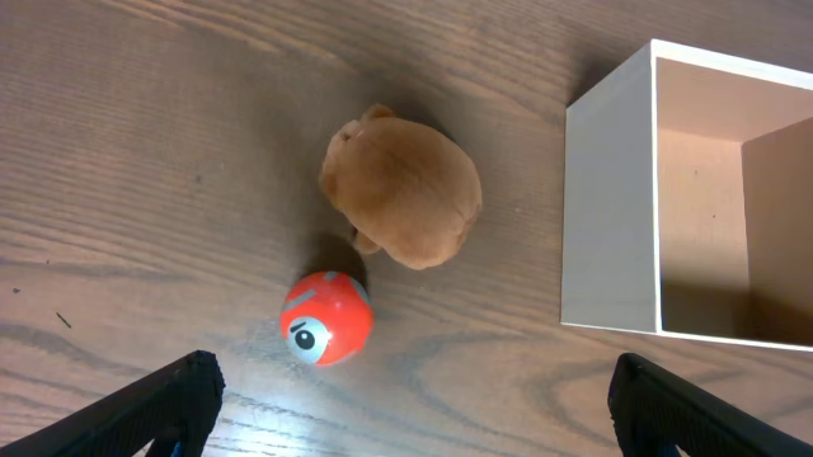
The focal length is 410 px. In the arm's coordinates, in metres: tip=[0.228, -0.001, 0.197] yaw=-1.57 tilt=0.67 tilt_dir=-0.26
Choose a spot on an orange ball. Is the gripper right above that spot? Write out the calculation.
Orange ball: pixel (325, 316)
Spot straight below the gripper: (355, 333)
Offset right in the image ~ -0.018 m
Offset up in the image ~ 0.010 m
Image right, in the arm's axes = (cos(yaw), sin(yaw)) = (cos(-1.57), sin(-1.57)) = (0.001, -1.000)
Image up, in the arm's axes = (-sin(yaw), cos(yaw)) = (1.000, 0.001)
Move = offset right * image right + offset up * image up = -0.018 * (0.001, -1.000) + 0.010 * (1.000, 0.001) = (0.010, 0.018) m
Target = tip + move = (0.228, -0.001) + (0.010, 0.018) = (0.238, 0.017) m
Distance to move = sqrt(0.010**2 + 0.018**2) = 0.021 m
Lined up (within 0.02 m)? 0.021 >= 0.02, so no
